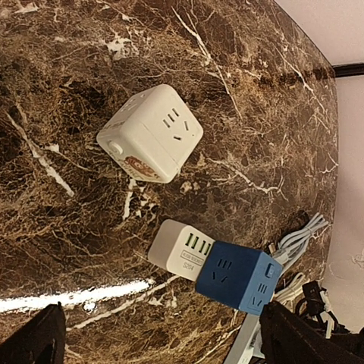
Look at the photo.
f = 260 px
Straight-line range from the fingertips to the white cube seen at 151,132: 12.5 cm.
